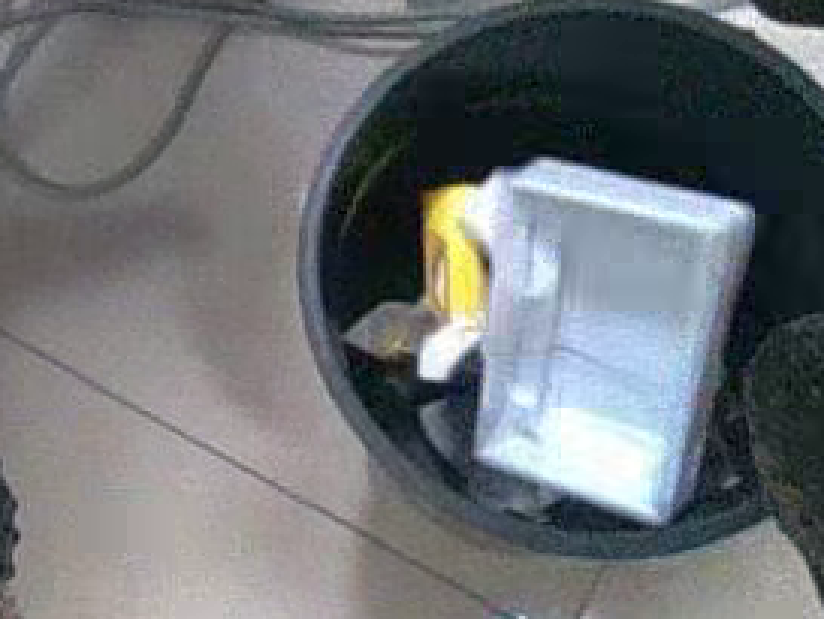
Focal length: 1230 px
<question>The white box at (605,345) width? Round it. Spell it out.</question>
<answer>ten centimetres</answer>
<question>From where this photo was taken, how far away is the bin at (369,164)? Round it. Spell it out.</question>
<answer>fifty-six centimetres</answer>
